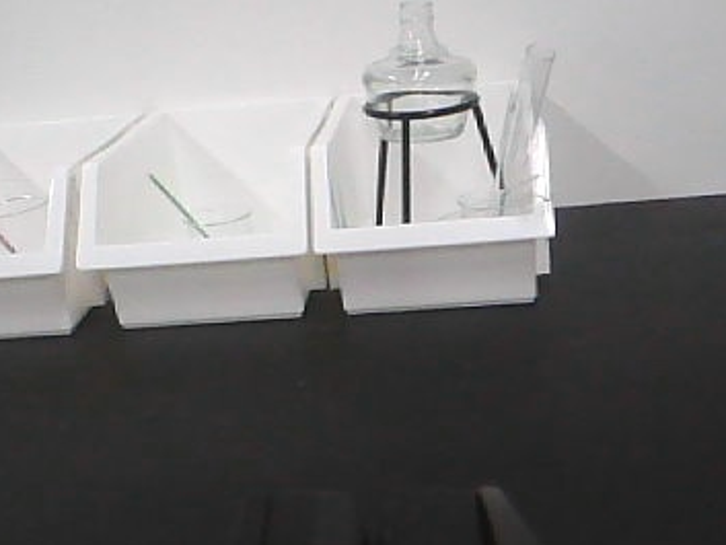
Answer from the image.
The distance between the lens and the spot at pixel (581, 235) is 77.8 centimetres.
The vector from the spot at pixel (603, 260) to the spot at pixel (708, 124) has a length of 18.1 centimetres.
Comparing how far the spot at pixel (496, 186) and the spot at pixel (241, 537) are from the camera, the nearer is the spot at pixel (241, 537).
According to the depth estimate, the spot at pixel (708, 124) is 82.1 centimetres from the camera.
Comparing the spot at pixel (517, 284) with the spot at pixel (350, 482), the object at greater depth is the spot at pixel (517, 284).
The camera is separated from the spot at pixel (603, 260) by 72.5 centimetres.
